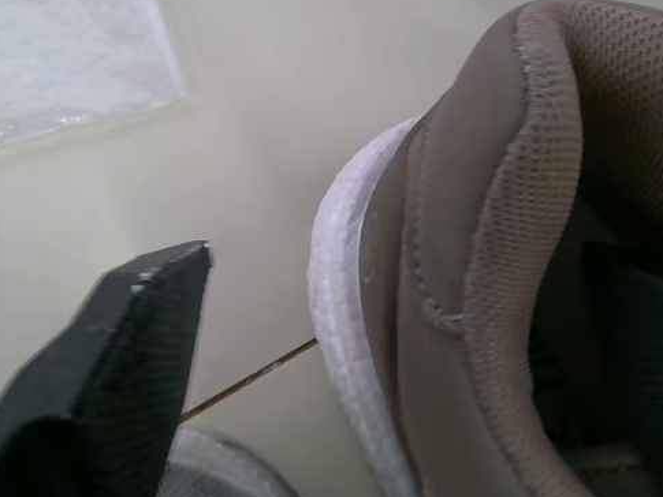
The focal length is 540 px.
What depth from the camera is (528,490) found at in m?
0.062

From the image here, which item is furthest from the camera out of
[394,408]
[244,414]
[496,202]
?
[244,414]

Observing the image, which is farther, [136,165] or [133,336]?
[136,165]

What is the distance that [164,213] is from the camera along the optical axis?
0.168 m

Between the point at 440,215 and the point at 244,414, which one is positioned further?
the point at 244,414

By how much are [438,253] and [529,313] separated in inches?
0.52

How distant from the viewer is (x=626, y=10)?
0.066 meters

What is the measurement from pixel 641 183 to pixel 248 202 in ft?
0.387

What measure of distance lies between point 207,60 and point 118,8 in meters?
0.043

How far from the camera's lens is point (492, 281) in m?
0.064

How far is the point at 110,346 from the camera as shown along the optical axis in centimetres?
6.3

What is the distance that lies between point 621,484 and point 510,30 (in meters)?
0.058

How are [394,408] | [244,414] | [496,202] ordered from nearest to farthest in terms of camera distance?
[496,202]
[394,408]
[244,414]

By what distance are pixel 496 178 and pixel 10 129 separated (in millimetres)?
174

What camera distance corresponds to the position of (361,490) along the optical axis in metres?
0.132

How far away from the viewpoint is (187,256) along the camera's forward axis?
0.286ft

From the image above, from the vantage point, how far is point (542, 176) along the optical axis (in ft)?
0.206

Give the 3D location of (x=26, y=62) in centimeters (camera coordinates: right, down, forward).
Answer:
(-10.8, -6.6, 18.8)

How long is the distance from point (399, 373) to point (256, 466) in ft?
0.207

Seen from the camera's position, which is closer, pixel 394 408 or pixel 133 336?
pixel 133 336

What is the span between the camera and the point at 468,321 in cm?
6.4

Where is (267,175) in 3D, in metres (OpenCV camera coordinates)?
(-0.021, -0.024, 0.174)

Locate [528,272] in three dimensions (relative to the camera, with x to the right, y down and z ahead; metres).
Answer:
(0.023, 0.003, 0.063)
